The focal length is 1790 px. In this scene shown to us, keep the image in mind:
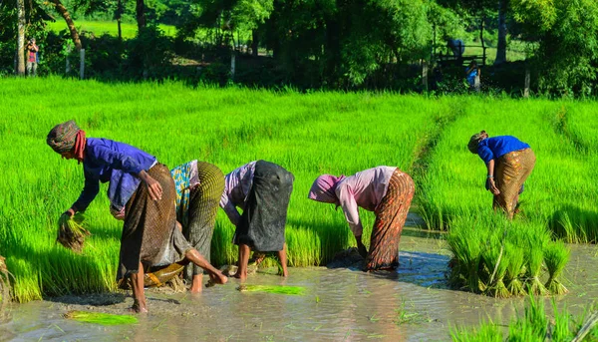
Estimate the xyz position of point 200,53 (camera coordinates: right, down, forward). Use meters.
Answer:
(-3.07, -3.68, 55.79)

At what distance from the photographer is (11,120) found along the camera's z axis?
27.1 meters

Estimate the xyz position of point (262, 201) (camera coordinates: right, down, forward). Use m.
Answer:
(-0.25, 0.22, 12.48)

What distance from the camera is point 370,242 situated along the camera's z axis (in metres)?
13.4

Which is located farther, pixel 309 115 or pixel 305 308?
pixel 309 115

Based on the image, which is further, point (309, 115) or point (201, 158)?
point (309, 115)

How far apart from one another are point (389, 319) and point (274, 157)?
11105mm

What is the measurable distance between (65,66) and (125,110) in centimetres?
2035

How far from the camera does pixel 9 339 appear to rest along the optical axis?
385 inches

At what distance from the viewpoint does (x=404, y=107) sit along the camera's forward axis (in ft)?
109

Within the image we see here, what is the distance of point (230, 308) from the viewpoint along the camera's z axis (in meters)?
11.3

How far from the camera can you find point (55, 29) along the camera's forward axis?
242ft

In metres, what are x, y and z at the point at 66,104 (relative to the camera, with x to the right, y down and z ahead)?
(-4.13, -1.18, 31.65)

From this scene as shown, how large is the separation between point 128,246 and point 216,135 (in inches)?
586

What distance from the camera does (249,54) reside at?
58.7 m

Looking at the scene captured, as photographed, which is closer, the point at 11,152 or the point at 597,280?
the point at 597,280

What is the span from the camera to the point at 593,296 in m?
11.8

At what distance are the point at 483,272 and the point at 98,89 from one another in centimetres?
2496

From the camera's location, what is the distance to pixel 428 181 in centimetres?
1898

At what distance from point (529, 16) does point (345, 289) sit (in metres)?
29.2

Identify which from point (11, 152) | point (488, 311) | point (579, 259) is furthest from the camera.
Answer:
point (11, 152)

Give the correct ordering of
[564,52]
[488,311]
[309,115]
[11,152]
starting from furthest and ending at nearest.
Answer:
1. [564,52]
2. [309,115]
3. [11,152]
4. [488,311]

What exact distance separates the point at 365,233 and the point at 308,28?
98.4ft
